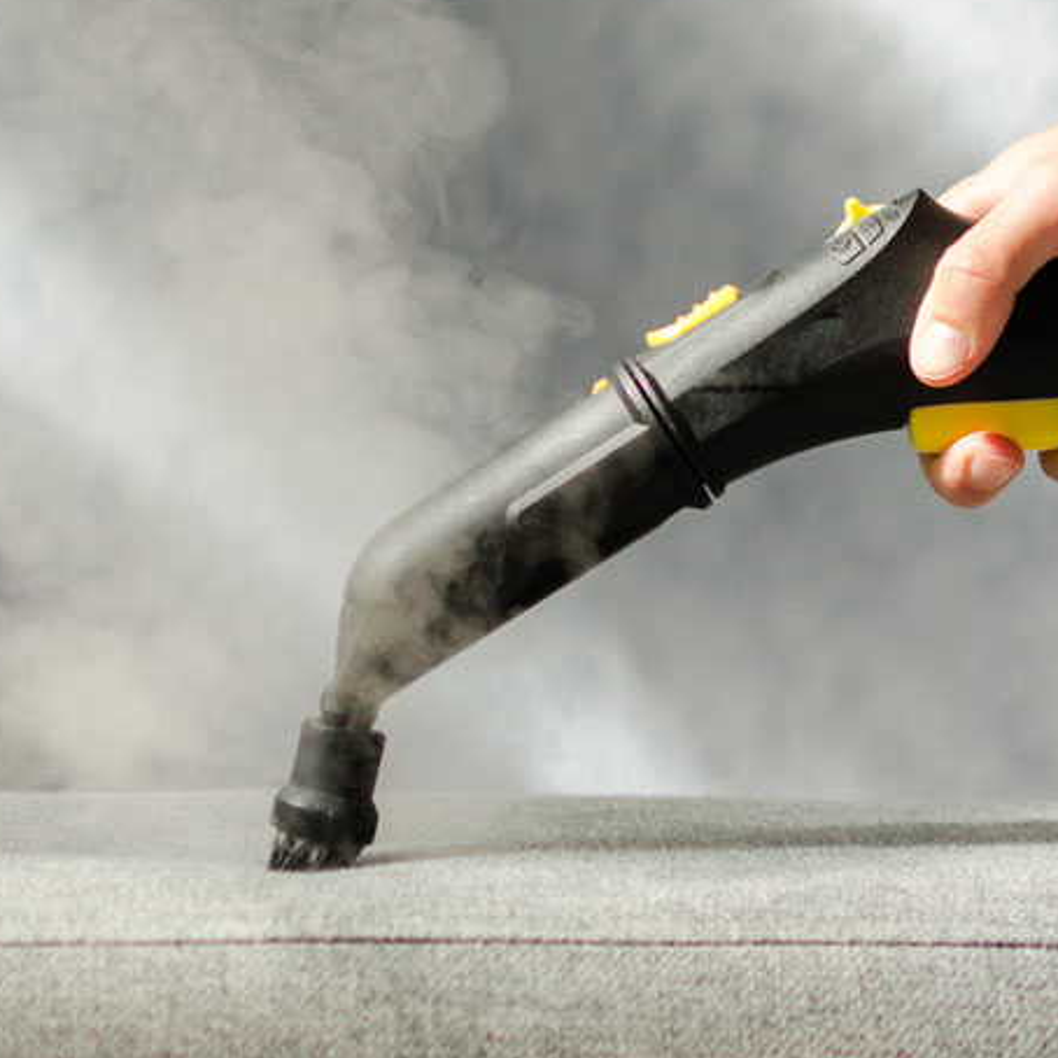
depth of the steam cleaner nozzle
Use metres.

Approximately 0.65 meters

What depth would a depth sensor at the camera report for the black plastic housing? Use metres.

Approximately 0.69 meters

Let me know the depth of the spot at pixel [506, 492]. Use metres.

Approximately 0.67 meters

What distance separates the spot at pixel [812, 388] from the camera? Use metres.

Approximately 0.68 meters

How far away does the spot at pixel [735, 963] sit from the point where this was shot? Use metres.

Approximately 0.58 meters

What's the distance from my viewpoint to the spot at pixel [1014, 262]? Use metres.

Approximately 0.68 meters

need distance the spot at pixel [735, 963] to the black plastic housing located at [863, 388]
Use metres.

Approximately 0.18 meters

